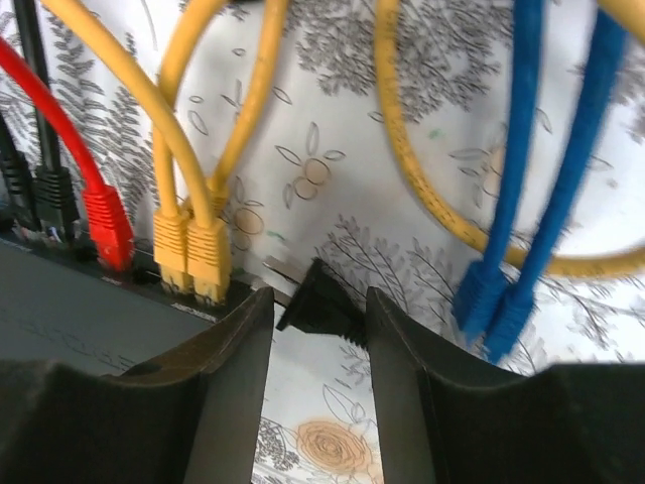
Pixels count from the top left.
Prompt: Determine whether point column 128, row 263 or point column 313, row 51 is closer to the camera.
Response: point column 313, row 51

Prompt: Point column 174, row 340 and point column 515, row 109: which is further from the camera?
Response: point column 174, row 340

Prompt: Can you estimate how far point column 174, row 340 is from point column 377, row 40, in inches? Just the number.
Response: 5.0

